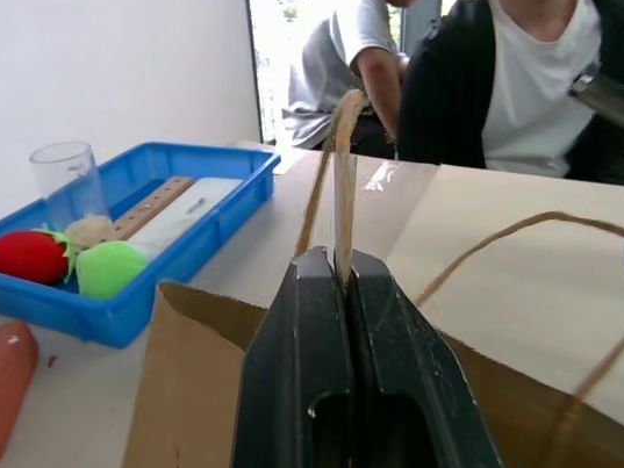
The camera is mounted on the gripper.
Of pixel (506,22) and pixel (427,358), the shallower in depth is pixel (427,358).
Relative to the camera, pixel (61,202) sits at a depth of 48.2 cm.
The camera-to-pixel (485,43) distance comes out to 86.7 cm.
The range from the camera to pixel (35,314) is 41.3 cm.
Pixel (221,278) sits 49.1 cm from the camera.
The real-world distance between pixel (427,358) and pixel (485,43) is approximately 93.6 cm.
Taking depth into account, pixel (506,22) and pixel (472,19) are 6.0 cm apart.
